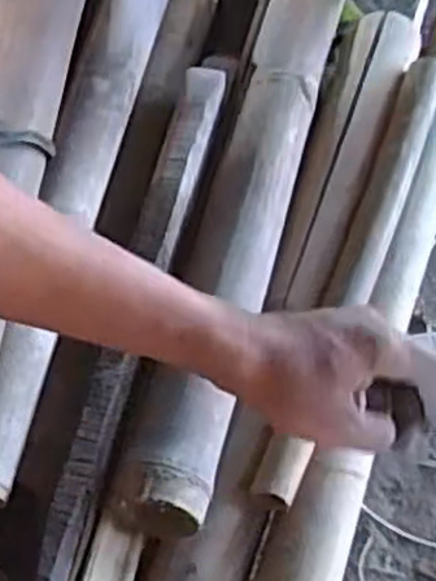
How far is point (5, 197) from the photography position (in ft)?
1.305

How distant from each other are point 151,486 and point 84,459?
0.053 meters

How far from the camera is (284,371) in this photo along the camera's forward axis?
46.5 cm

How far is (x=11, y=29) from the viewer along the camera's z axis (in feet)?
2.279

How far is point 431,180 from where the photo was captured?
805mm

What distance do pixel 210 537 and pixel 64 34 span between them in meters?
0.421

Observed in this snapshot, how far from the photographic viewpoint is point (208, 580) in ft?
1.908

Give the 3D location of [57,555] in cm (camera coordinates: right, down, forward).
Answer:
(-10.4, 17.4, 53.4)

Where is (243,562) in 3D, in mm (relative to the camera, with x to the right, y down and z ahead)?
(20, 196, 601)

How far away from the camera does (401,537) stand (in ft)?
2.303

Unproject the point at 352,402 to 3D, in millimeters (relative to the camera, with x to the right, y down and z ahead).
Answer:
(73, 63, 479)

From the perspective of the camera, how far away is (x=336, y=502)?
0.620 metres

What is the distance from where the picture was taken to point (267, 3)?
0.895 metres

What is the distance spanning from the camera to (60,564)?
1.750ft

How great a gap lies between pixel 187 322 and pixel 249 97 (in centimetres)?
38.8

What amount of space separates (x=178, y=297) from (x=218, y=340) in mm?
32
